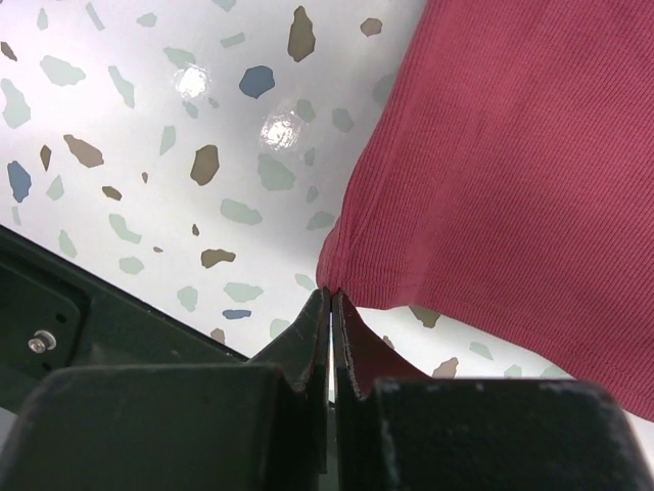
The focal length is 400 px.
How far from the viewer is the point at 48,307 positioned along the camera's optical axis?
0.725 feet

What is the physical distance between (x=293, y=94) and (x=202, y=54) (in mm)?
42

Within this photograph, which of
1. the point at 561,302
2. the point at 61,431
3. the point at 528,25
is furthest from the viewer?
the point at 561,302

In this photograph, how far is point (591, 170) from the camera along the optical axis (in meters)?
0.163

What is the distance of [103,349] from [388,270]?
0.587 feet

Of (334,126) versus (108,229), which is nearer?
(334,126)

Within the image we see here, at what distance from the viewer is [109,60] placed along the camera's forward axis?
0.175m

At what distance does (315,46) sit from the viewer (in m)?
0.162

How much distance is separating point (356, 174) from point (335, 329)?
2.94 inches

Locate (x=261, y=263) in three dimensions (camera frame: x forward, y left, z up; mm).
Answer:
(204, 38, -6)

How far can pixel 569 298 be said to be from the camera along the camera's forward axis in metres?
0.182

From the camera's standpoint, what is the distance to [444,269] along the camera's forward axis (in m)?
0.187

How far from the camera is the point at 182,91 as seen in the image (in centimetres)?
17.6

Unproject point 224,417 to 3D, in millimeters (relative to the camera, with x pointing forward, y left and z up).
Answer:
(31, 9, -13)

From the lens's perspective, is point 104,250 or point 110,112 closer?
point 110,112

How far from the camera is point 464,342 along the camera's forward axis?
8.15 inches

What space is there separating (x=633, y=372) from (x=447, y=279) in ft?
0.316

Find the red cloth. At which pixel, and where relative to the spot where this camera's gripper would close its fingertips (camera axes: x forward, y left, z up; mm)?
[511,153], offset (16, -74, 58)
